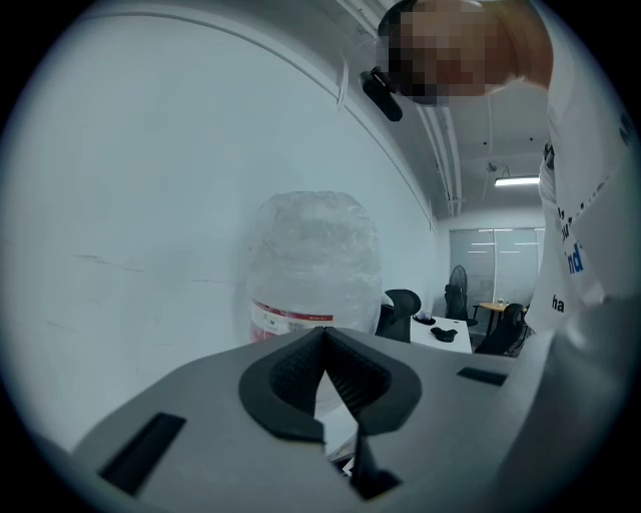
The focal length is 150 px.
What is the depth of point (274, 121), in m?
0.381
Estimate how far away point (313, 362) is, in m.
0.090
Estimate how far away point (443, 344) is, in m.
0.755
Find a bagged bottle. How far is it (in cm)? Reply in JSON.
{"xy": [314, 261], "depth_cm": 19.7}
